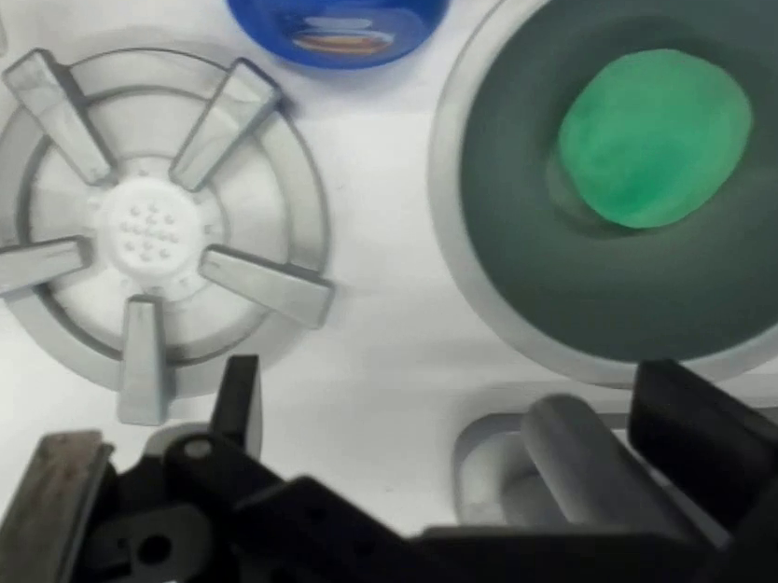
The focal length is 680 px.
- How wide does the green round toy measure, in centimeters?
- roughly 6.5 cm
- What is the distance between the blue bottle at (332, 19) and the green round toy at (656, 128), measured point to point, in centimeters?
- roughly 14.6 cm
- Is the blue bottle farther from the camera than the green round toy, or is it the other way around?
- the green round toy
